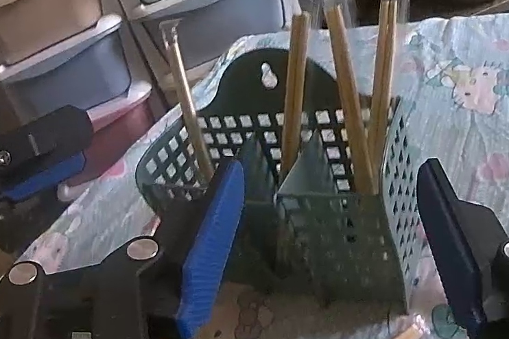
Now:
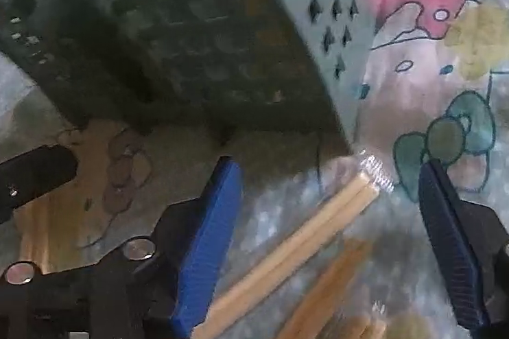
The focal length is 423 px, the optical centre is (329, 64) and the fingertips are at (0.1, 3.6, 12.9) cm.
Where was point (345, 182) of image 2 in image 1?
[404, 329]
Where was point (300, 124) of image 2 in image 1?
[377, 298]
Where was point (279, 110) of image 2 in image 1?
[367, 290]
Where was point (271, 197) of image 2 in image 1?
[360, 335]
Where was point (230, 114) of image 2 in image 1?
[337, 290]
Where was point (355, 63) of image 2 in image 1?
[413, 265]
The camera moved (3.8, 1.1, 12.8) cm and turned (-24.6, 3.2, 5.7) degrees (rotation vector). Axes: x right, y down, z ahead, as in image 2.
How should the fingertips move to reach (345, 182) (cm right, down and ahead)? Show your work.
Same point in image 1: (404, 329)
Lens distortion: too large to triangulate
Estimated depth ≈ 14.2 cm
Right of the camera ≈ 0.6 cm
Down from the camera ≈ 4.1 cm
From the fingertips = (right, down, depth) − fingertips = (0.6, 4.1, 14.2) − (0.1, 3.6, 12.9) = (0.5, 0.5, 1.3) cm
Is that point where the fingertips would close? maybe
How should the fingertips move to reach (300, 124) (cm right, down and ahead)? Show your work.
Same point in image 1: (377, 298)
Lens distortion: too large to triangulate
Estimated depth ≈ 15.6 cm
Right of the camera = (x − centre x) × depth ÷ focal length = (300 − 329) × 15.6 ÷ 423 = -1.1 cm
Down from the camera = (y − centre y) × depth ÷ focal length = (124 − 64) × 15.6 ÷ 423 = 2.2 cm
From the fingertips = (right, down, depth) − fingertips = (-1.1, 2.2, 15.6) − (0.1, 3.6, 12.9) = (-1.2, -1.4, 2.7) cm
Is that point where the fingertips would close? no
